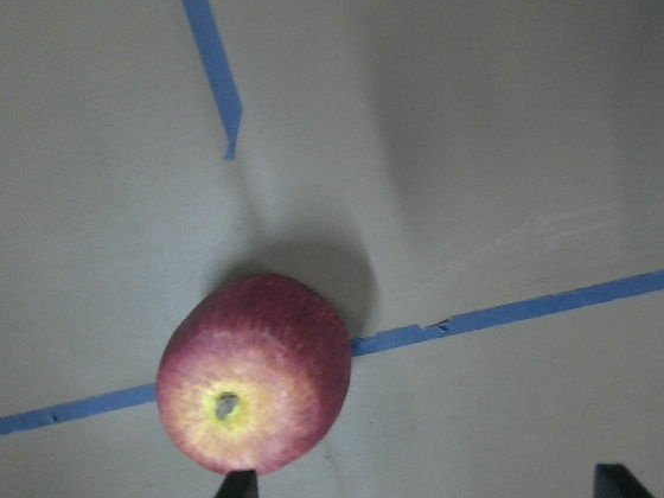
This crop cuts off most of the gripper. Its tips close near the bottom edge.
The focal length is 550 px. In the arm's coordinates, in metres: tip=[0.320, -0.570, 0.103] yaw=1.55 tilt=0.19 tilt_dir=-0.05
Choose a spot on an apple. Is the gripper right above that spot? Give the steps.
Apple: pixel (251, 382)
Where the gripper would land: (407, 335)
Error right in the picture ≈ -0.059 m
Error up in the picture ≈ 0.008 m, after correcting for the viewing angle (in raw pixels, the point is below the landing spot)
Picture right, in the arm's axes = (cos(yaw), sin(yaw)) = (cos(1.55), sin(1.55)) = (0.021, 1.000)
Picture up, in the arm's axes = (-sin(yaw), cos(yaw)) = (-1.000, 0.021)
Move = error right · picture right + error up · picture up = -0.059 · (0.021, 1.000) + 0.008 · (-1.000, 0.021) = (-0.009, -0.059) m
Target = tip + move = (0.320, -0.570) + (-0.009, -0.059) = (0.311, -0.629) m
Length of the move = √((-0.009)² + (-0.059)²) = 0.060 m
Lined up (within 0.02 m)? 0.060 ≥ 0.02, so no
